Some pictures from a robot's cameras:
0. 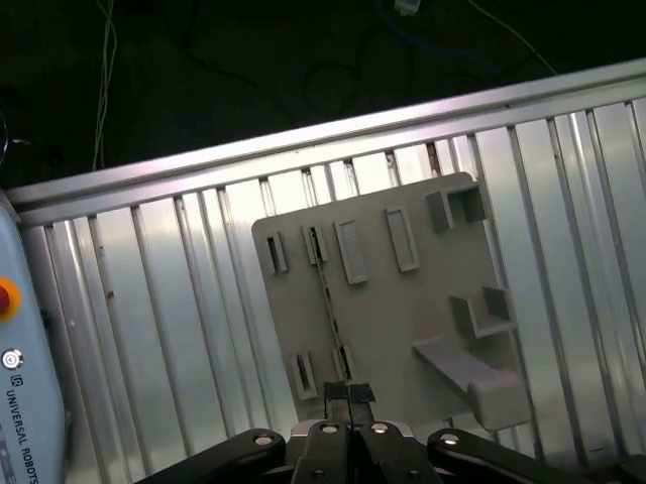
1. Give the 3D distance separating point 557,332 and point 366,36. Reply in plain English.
Around 1099 millimeters, point to point.
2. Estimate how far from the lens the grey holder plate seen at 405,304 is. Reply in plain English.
Somewhere near 363 millimeters.
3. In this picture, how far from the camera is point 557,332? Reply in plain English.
I'd say 378 millimeters.
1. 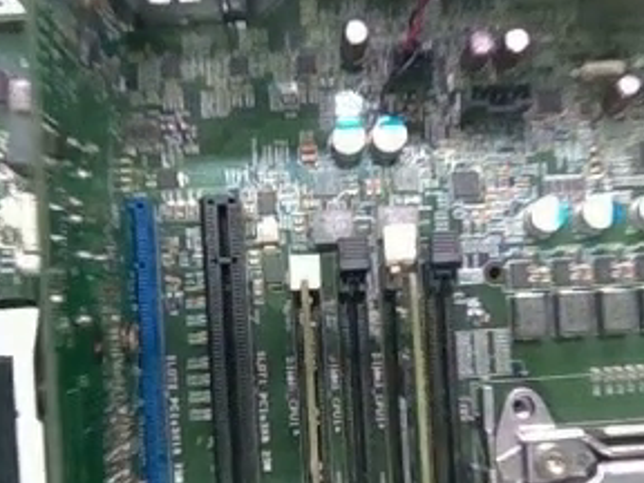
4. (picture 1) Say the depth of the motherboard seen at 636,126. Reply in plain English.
213 millimeters or so.
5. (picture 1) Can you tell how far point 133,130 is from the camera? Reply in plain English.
Depth: 212 millimeters.
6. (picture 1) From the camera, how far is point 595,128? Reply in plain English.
It's about 213 millimeters away.
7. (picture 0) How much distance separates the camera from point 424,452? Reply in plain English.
Point 424,452 sits about 103 millimeters away.
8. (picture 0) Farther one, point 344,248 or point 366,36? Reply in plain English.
The more distant is point 366,36.
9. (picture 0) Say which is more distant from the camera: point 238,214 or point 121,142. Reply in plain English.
Point 121,142, I'd say.
